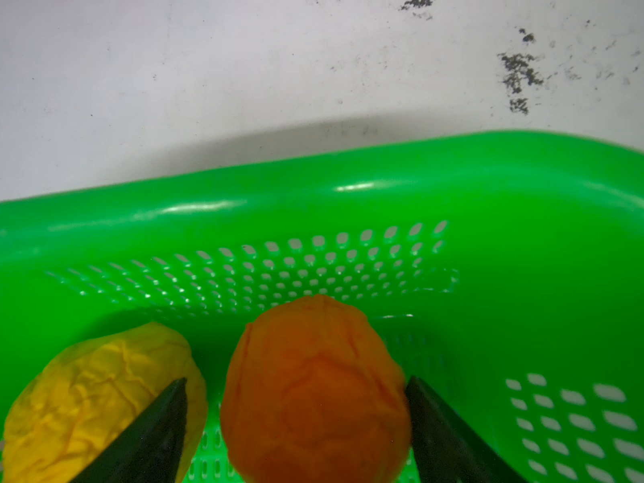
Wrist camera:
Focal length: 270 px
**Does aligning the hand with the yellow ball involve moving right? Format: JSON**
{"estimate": false}

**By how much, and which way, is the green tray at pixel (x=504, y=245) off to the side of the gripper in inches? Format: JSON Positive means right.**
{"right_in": 2.6}

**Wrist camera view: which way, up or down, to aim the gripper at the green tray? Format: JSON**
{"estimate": "up"}

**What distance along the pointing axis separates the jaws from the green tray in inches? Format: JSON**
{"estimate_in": 0.5}

